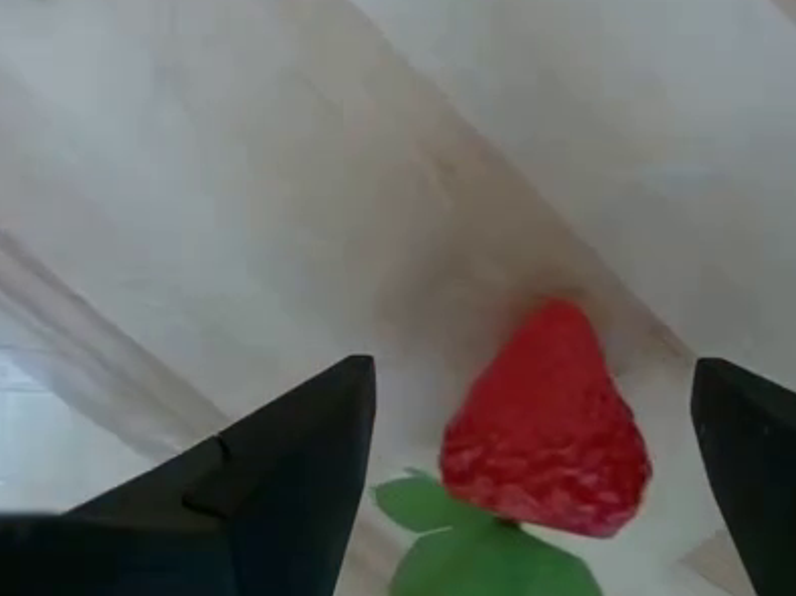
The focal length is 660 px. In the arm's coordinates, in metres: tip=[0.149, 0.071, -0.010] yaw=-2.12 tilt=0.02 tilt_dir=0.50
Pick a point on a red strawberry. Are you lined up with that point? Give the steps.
Red strawberry: at (542, 449)
Spot straight below the gripper: (538, 384)
Gap right in the picture ≈ -0.001 m
Gap up in the picture ≈ -0.001 m
Picture right, in the arm's axes = (cos(yaw), sin(yaw)) = (cos(-2.12), sin(-2.12)) = (-0.522, -0.853)
Picture up, in the arm's axes = (-sin(yaw), cos(yaw)) = (0.853, -0.522)
Move = gap right × picture right + gap up × picture up = -0.001 × (-0.522, -0.853) + (-0.001) × (0.853, -0.522) = (0.000, 0.001) m
Goal = tip + move = (0.149, 0.071) + (0.000, 0.001) = (0.149, 0.072) m
Length of the move = √(0.000² + 0.001²) = 0.001 m
Lined up (within 0.02 m)? 0.001 < 0.02, so yes
